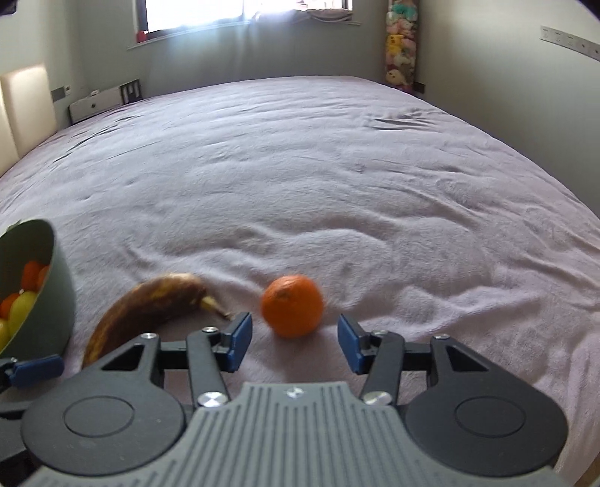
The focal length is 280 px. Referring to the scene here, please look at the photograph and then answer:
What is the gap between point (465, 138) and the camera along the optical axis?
57.0 cm

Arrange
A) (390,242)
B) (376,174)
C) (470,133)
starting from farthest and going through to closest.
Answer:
(470,133) > (376,174) > (390,242)

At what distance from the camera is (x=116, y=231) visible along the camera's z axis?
315 mm

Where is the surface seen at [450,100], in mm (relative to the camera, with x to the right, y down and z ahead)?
(1102, -1082, 1569)

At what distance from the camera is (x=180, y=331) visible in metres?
0.21

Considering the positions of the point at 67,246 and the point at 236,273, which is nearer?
the point at 236,273

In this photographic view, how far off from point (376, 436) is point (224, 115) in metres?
0.81

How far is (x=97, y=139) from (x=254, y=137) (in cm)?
65.5

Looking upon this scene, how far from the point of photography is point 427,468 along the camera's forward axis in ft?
0.11

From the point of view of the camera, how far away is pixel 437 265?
0.817 ft

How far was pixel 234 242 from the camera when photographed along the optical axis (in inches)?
11.26

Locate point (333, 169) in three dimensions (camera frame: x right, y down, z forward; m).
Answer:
(0.054, -0.121, 0.396)

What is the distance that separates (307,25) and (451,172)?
201.1 centimetres

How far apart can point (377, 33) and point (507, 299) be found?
2.43 metres

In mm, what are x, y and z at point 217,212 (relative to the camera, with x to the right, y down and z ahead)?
(-94, -47, 324)

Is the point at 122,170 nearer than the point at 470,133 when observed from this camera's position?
Yes

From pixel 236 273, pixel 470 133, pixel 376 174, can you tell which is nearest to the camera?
pixel 236 273

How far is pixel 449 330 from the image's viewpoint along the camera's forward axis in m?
0.19

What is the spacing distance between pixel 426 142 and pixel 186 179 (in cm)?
46.7

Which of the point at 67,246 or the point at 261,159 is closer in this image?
the point at 67,246

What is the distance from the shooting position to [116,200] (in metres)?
0.38

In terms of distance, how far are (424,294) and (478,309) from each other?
0.05m

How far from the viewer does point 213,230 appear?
30.0 centimetres
